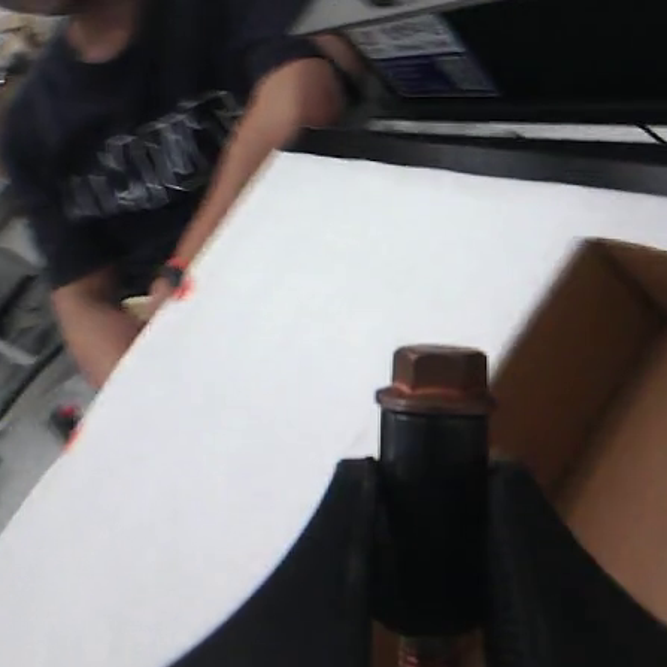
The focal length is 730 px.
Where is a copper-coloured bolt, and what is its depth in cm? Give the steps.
Location: (436, 379)
Edges: (393, 377), (487, 381)
Span in pixels = √((487 − 393)² + (381 − 377)²) = 94 px
True span ≈ 1.4 cm
Distance = focal length × true span ÷ span in pixels = 730 × 1.4 ÷ 94 = 10.9 cm
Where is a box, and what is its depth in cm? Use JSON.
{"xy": [654, 387], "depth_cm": 25.9}
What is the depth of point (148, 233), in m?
0.914
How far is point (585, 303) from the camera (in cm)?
25.8
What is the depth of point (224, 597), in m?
0.361
